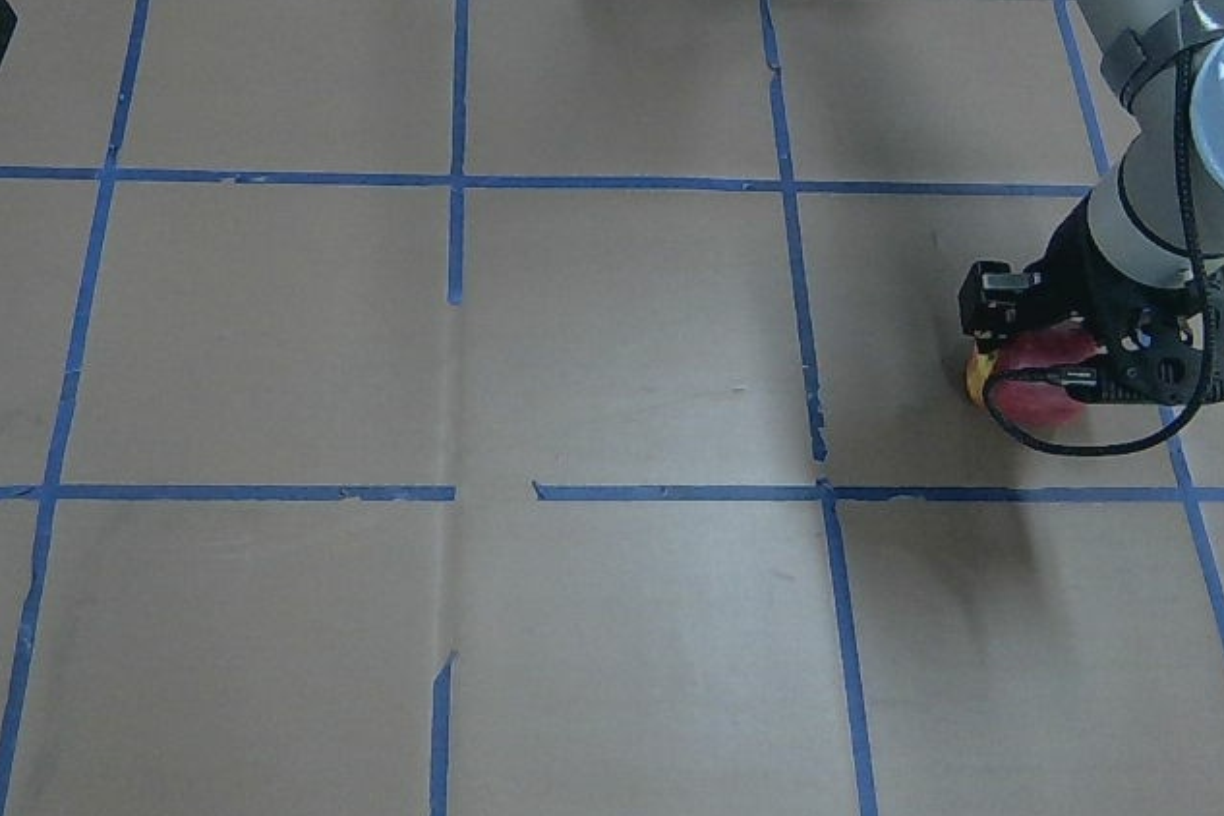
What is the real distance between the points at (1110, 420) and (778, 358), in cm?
22.5
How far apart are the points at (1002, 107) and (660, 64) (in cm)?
26.4
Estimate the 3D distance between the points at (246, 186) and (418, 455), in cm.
24.2
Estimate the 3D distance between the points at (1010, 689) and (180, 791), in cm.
48.7
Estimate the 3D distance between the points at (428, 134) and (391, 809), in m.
0.47
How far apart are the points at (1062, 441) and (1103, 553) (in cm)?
7.8
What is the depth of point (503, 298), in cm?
92.5
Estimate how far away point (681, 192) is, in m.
0.98
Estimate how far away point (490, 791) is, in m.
0.76
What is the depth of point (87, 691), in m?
0.78
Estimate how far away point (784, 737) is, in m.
0.79
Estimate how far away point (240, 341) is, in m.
0.90
